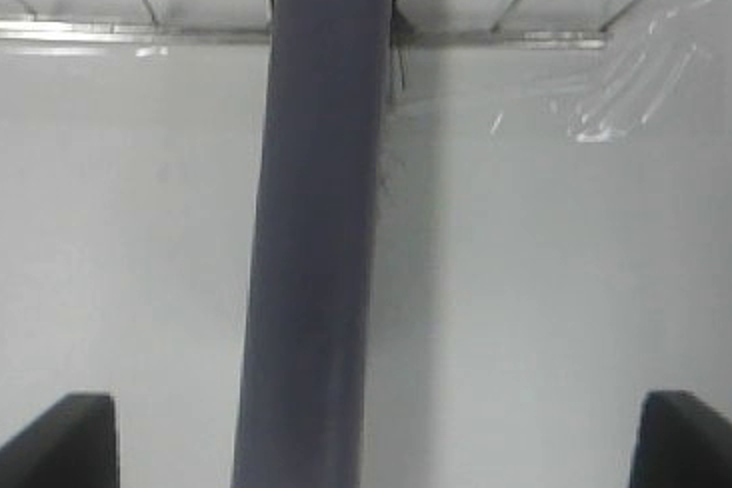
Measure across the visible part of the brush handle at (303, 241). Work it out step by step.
True span ≈ 2.9 cm
Edge pixels: (255, 237), (373, 247)
Span in the image = √((373 - 255)² + (247 - 237)²) = 118 px
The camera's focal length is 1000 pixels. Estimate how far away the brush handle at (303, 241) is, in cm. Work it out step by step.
Distance from the camera = focal length · true span / span in the image = 1000 · 2.9 / 118 = 24.6 cm
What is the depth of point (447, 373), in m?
0.332
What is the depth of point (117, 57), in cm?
32.3
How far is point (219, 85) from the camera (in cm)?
32.6
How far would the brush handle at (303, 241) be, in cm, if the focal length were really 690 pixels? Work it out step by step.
Distance from the camera = focal length · true span / span in the image = 690 · 2.9 / 118 = 17.0 cm
